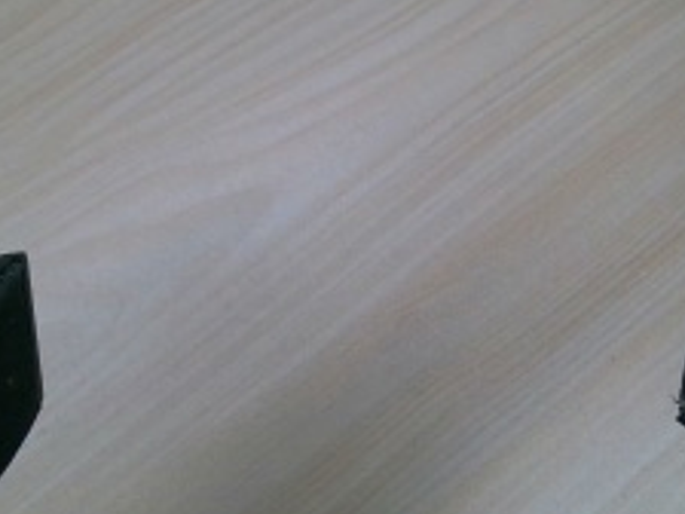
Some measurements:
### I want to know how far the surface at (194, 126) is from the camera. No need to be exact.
Maybe 0.22 m.

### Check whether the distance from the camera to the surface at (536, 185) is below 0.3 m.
Yep.

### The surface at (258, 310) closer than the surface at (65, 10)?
Yep.

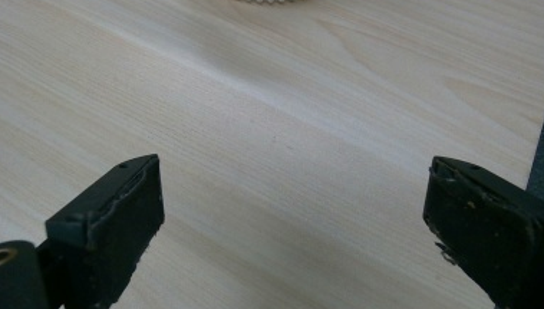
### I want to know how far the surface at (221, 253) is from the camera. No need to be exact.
Maybe 0.16 m.

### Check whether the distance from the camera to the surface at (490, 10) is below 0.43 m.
Yep.

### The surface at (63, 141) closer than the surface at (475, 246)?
Nope.

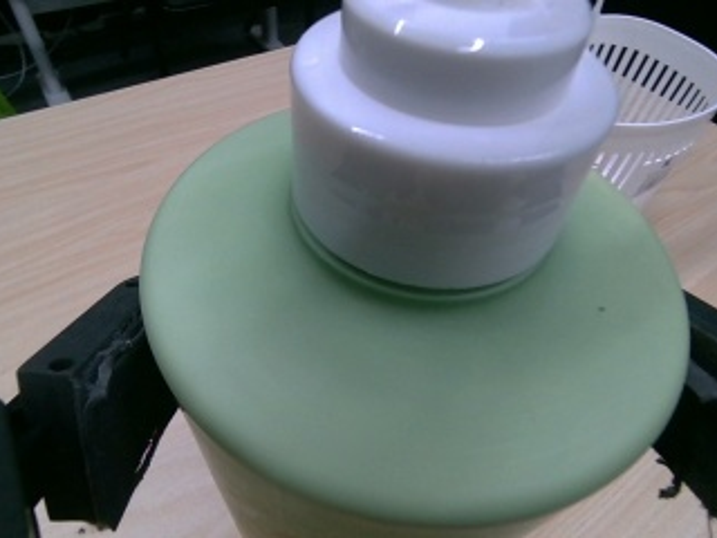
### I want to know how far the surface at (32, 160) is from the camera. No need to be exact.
Maybe 0.36 m.

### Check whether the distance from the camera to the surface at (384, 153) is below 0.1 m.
Yep.

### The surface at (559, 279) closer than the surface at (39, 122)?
Yep.

